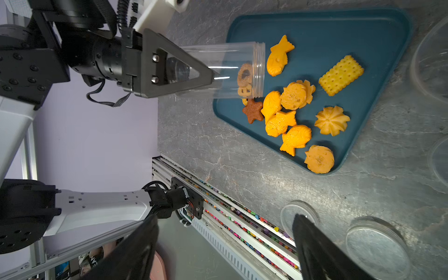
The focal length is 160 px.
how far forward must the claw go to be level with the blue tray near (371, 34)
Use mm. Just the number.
182

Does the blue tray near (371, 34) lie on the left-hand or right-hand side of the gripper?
right

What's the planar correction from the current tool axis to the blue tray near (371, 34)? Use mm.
right: 193 and up: 108

